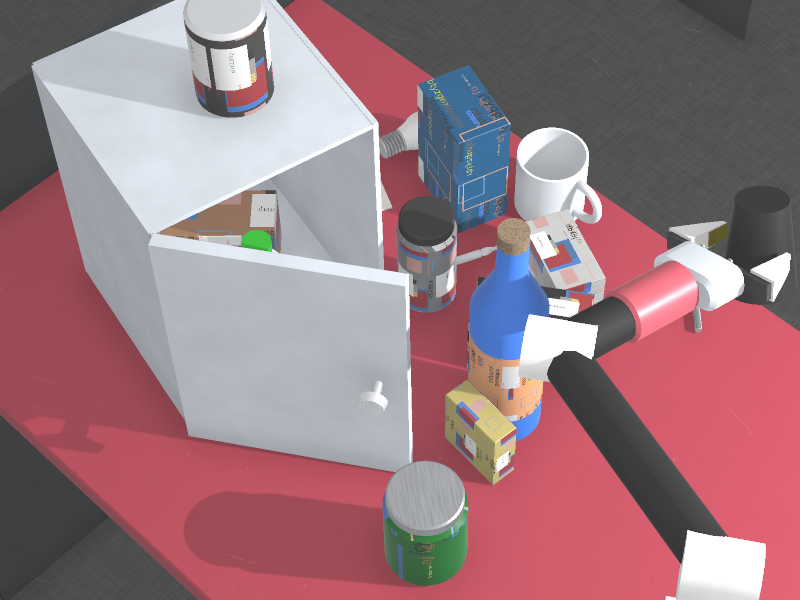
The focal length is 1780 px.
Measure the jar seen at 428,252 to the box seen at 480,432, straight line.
0.20 m
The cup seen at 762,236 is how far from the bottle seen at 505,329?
0.25 m
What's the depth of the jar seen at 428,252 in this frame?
1.83 m
